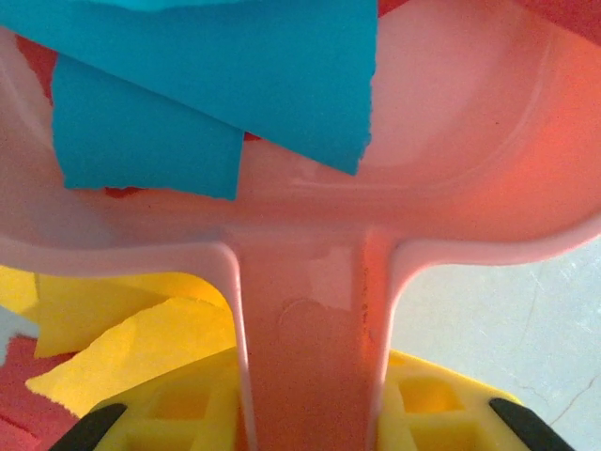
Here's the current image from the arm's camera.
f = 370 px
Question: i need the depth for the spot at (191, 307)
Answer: about 11 centimeters

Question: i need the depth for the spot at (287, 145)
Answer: about 8 centimeters

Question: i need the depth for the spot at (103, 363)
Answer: about 11 centimeters

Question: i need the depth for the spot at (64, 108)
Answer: about 8 centimeters

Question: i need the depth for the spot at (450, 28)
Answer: about 8 centimeters

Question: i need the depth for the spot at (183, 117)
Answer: about 8 centimeters

